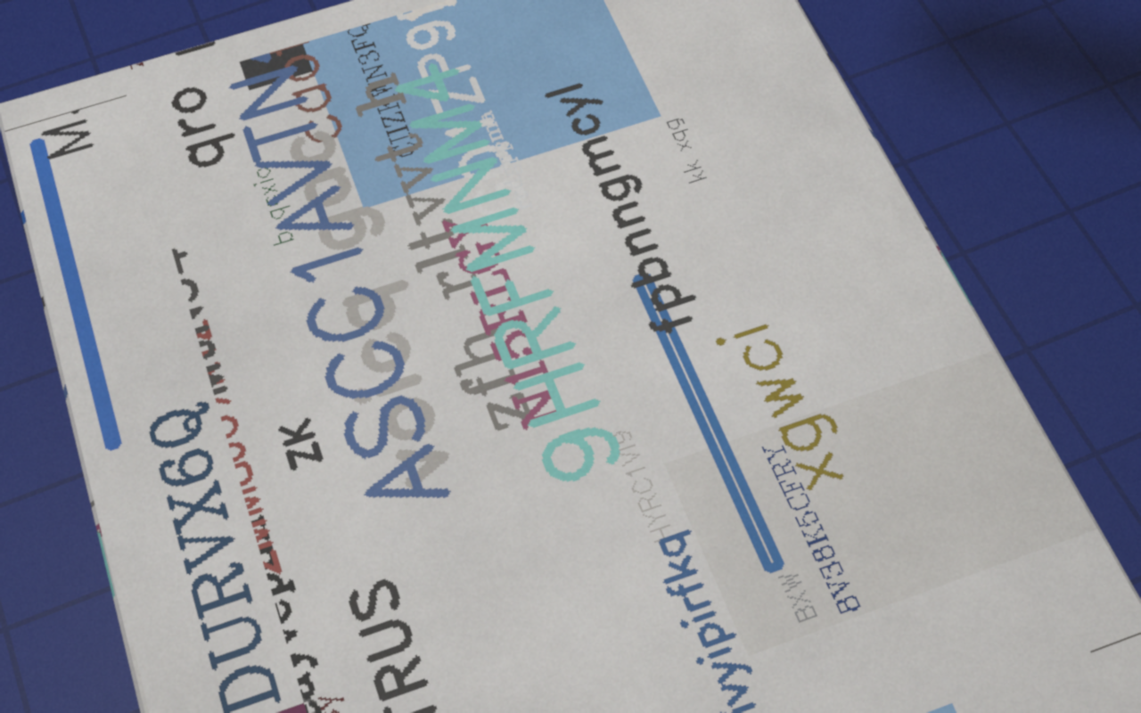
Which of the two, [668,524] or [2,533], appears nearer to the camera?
[668,524]

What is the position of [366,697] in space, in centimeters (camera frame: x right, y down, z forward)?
(-3.3, 5.6, 27.3)

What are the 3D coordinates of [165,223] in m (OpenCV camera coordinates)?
(-0.078, -0.026, 0.321)

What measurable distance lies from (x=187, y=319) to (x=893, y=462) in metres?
0.13

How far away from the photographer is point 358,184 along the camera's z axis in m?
0.32

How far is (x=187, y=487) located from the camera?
293mm

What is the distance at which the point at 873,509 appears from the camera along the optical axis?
0.29m

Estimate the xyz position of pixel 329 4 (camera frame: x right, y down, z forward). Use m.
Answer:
(-0.058, -0.085, 0.403)

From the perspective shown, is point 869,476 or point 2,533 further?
point 2,533

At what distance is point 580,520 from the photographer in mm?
287

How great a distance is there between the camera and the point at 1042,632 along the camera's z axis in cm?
27.5

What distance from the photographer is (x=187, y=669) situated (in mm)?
276

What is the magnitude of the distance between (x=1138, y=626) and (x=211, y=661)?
0.502 ft

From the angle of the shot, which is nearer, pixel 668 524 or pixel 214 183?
pixel 668 524

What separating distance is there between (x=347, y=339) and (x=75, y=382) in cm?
5.0

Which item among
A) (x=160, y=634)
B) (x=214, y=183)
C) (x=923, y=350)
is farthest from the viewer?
(x=214, y=183)

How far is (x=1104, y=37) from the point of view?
0.39 meters

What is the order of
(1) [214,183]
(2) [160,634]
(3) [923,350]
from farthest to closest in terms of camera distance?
(1) [214,183] > (3) [923,350] > (2) [160,634]

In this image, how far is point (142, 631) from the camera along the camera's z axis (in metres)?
0.28

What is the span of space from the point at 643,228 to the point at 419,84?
0.187 ft

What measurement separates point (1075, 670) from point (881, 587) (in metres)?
0.03

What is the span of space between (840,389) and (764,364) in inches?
0.56

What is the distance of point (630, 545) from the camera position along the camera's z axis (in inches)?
11.21
